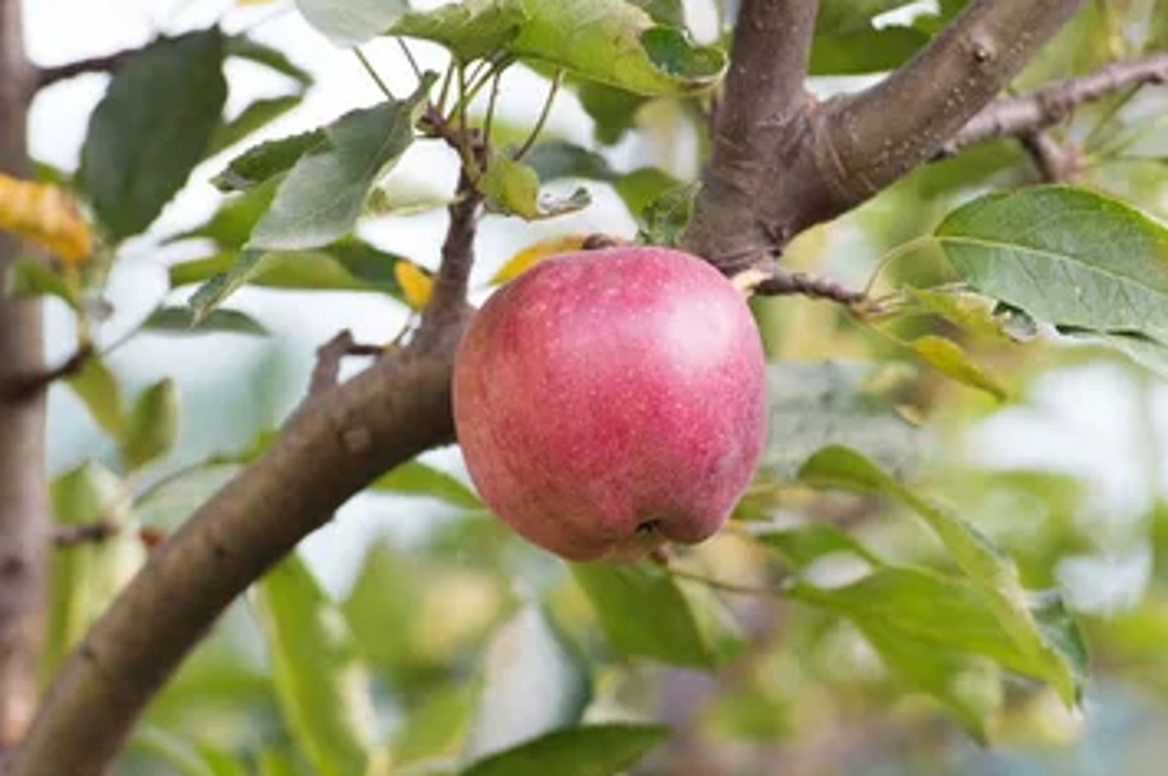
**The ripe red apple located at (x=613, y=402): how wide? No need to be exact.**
70 mm.

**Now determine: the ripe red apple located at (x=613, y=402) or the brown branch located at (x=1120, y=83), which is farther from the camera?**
The brown branch.

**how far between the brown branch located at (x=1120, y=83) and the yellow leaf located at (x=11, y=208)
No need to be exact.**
278 mm.

